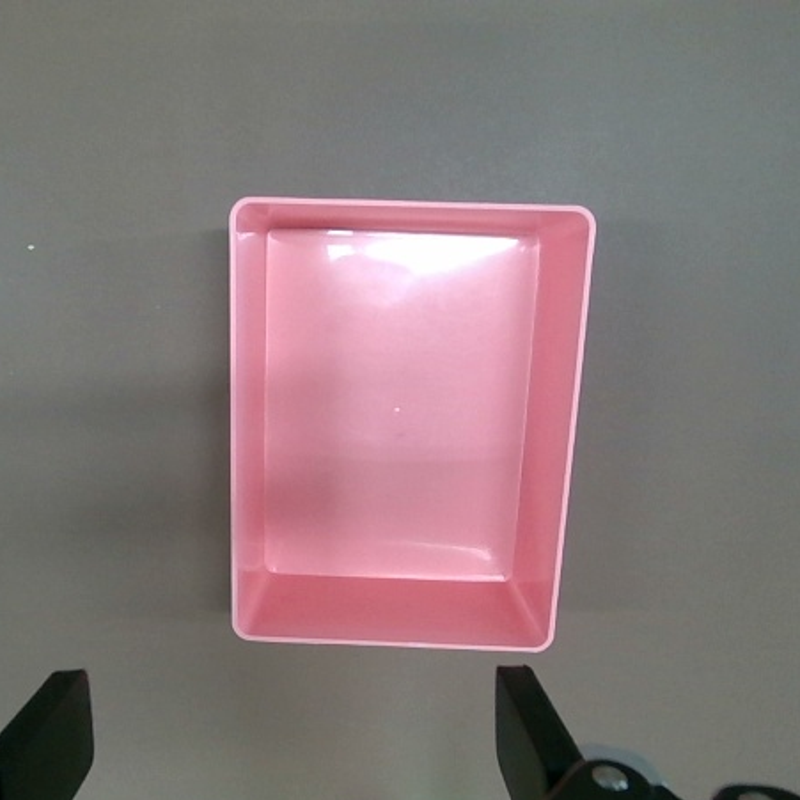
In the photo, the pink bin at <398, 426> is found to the right of the gripper.
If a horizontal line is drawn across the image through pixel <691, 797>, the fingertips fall above it.
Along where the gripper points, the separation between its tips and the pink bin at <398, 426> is 41.8cm.
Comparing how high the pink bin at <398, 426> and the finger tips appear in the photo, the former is higher.
